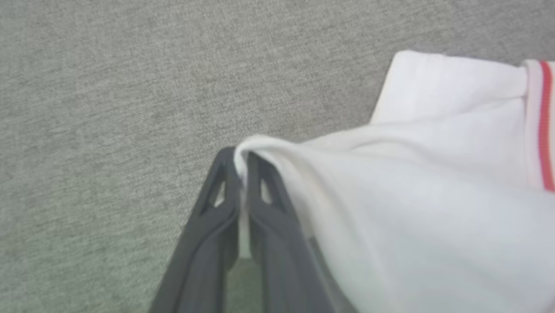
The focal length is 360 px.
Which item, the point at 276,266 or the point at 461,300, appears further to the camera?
the point at 461,300

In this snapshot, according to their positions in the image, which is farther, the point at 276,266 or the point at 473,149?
the point at 473,149

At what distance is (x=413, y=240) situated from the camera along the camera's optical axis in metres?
0.102

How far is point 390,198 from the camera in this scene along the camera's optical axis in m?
0.104

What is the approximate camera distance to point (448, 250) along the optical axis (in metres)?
0.100

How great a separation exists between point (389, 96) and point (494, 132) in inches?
1.46

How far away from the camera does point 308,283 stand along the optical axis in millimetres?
65

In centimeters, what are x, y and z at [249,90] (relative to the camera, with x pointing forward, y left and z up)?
(14.2, 1.1, 2.6)

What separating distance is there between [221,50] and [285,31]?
0.094ft

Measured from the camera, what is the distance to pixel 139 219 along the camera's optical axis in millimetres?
125

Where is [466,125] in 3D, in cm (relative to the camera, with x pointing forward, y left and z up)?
(12.6, -6.5, 1.1)

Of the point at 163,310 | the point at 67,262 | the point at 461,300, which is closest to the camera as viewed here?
the point at 163,310

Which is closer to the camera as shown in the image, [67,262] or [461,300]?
[461,300]

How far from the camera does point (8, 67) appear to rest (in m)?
0.150

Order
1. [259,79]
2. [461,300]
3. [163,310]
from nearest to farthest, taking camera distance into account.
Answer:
[163,310], [461,300], [259,79]

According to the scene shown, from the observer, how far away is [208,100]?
0.140m

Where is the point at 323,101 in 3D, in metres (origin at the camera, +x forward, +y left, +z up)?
(0.139, -0.018, 0.021)

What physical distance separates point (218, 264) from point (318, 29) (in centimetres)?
11.4

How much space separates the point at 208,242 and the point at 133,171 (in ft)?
0.231

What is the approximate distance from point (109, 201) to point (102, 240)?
0.53 inches

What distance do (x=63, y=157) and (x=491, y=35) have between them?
0.178m

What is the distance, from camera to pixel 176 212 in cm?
12.6

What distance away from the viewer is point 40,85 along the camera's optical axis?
145mm
